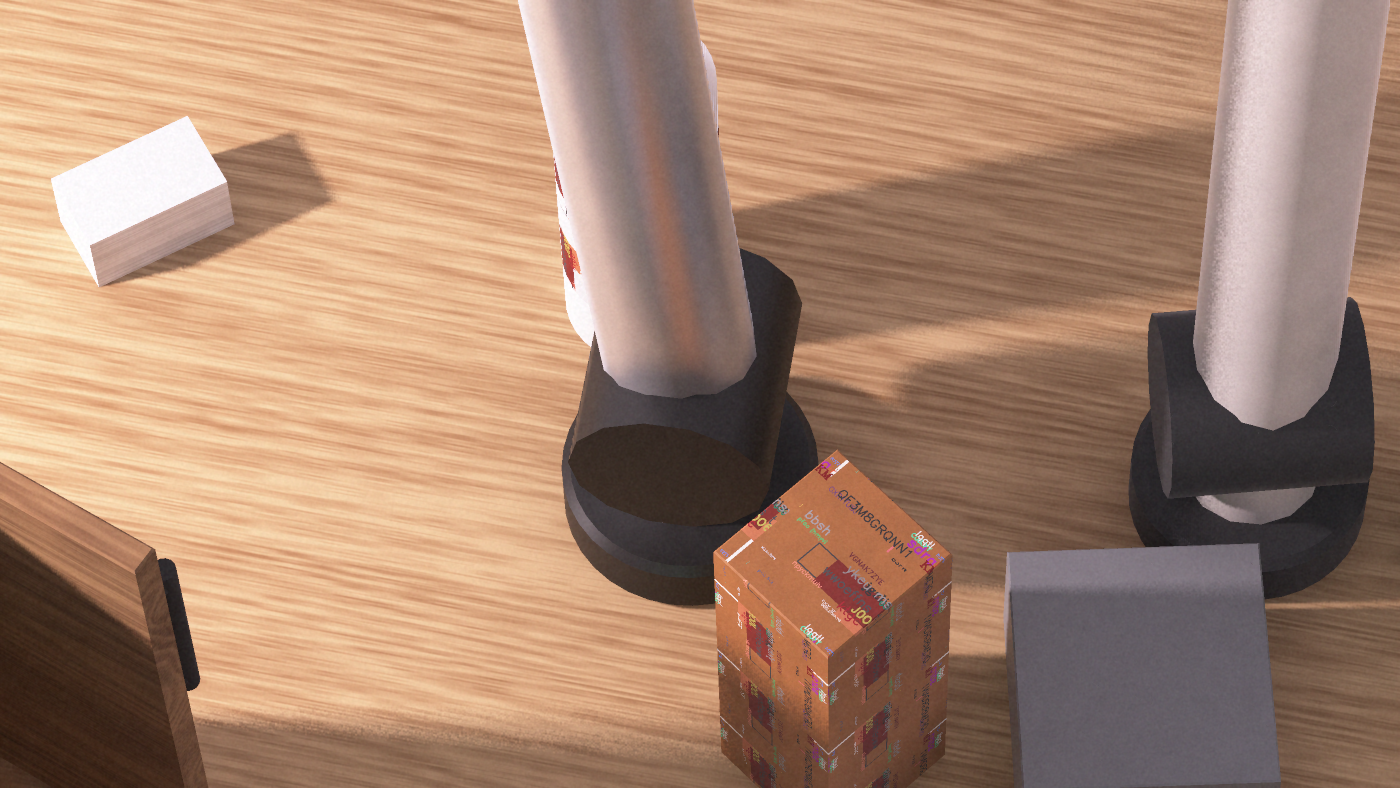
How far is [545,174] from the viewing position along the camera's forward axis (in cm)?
267.5

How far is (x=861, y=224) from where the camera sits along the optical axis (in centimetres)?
265.7

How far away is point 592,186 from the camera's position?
2297 millimetres

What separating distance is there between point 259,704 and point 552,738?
136 millimetres

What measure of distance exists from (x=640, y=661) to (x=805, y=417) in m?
0.139

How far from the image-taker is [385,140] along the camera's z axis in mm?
2687

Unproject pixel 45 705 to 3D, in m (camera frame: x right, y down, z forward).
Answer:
(-0.288, 0.137, 2.428)

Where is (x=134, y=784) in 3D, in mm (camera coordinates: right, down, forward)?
(-251, 173, 2443)

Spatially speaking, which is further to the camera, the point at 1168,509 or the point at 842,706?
the point at 1168,509

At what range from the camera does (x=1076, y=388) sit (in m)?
2.609

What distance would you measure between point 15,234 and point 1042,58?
0.508 metres

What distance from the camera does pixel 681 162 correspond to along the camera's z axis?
2.289 m

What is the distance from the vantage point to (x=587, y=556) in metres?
2.561

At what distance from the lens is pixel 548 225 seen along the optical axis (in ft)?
8.729

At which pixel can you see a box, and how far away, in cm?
(833,638), 232.8 cm

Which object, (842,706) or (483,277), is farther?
(483,277)

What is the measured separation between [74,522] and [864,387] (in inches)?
19.45

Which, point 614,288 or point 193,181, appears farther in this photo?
point 193,181
